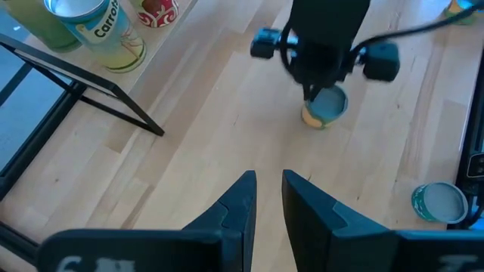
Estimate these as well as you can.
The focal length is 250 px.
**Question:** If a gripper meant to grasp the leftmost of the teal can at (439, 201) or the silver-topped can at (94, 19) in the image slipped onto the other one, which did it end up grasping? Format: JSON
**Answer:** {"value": "the teal can"}

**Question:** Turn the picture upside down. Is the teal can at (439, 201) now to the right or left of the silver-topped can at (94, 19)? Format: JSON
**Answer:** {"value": "left"}

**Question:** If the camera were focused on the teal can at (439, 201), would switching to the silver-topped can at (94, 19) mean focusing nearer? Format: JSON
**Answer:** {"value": "yes"}

